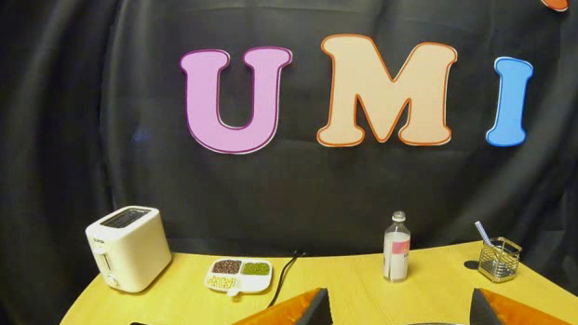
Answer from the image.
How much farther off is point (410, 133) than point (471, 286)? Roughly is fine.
Point (410, 133) is farther from the camera than point (471, 286) by 176mm.
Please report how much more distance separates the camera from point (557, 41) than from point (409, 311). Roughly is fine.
The front-to-back separation from point (409, 311) back to point (557, 41) is 93mm.
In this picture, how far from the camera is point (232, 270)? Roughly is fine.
Point (232, 270) sits 675mm from the camera.
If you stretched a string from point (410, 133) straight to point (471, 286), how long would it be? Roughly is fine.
The distance of point (410, 133) from point (471, 286) is about 443mm.
